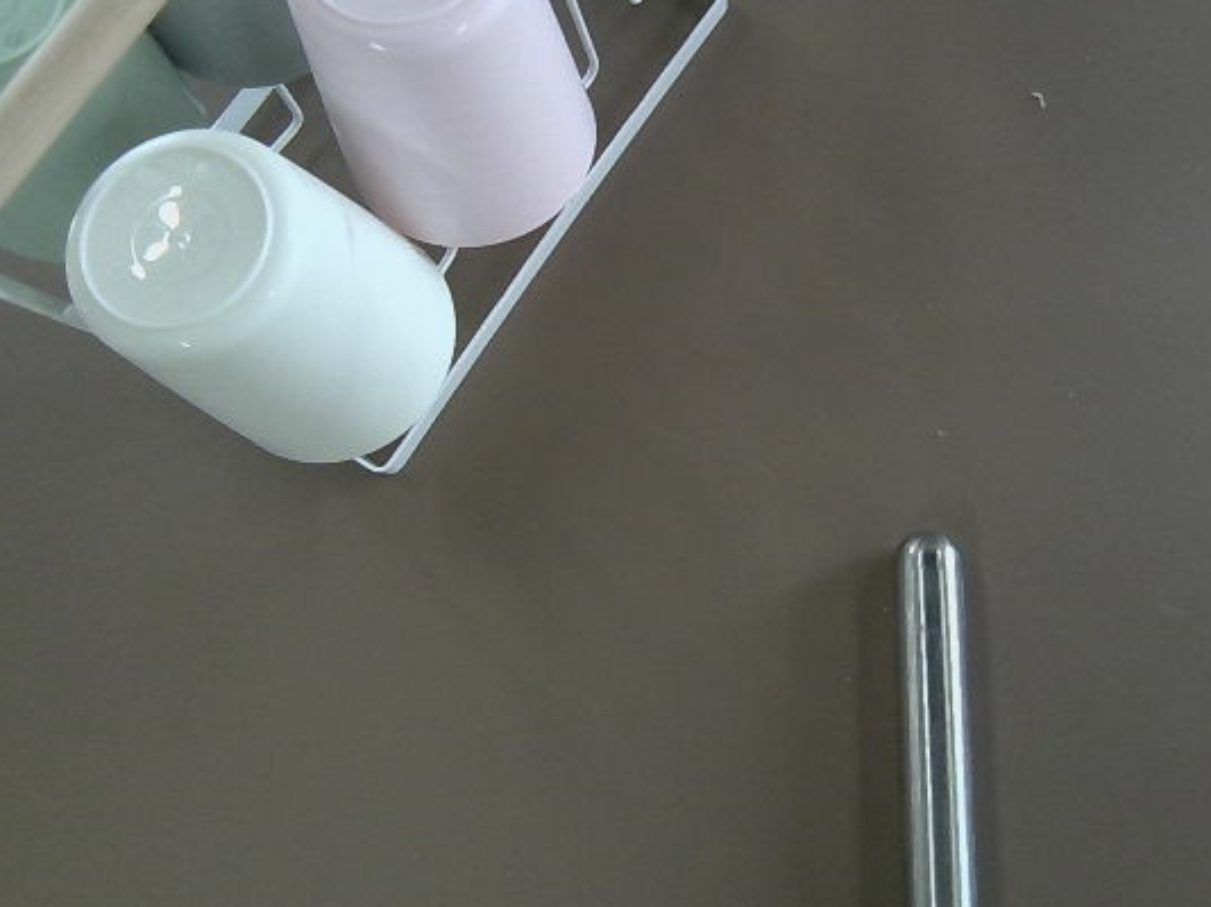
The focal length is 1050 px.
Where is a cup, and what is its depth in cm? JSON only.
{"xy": [227, 270], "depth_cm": 23.6}
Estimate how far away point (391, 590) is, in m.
0.388
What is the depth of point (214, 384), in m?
0.250
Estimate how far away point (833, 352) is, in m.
0.403
